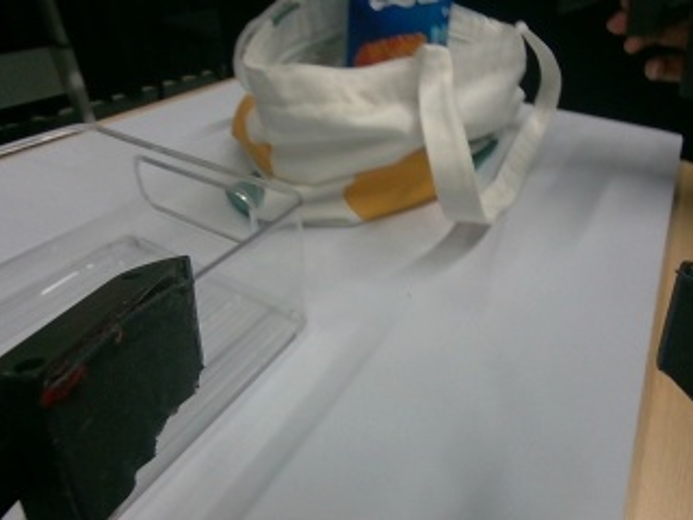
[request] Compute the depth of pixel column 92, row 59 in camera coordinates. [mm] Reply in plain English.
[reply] Around 2168 mm.
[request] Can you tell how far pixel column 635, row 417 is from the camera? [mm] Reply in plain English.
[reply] About 211 mm.
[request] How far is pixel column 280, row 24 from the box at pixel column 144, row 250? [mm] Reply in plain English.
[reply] Looks like 178 mm.
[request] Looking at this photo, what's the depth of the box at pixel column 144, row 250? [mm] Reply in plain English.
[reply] That's 316 mm.
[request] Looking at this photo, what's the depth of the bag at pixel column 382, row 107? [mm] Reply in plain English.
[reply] It's about 295 mm away.
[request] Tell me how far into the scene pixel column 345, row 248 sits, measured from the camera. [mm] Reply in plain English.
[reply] Looks like 317 mm.
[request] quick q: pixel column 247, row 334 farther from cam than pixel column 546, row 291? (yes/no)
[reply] no
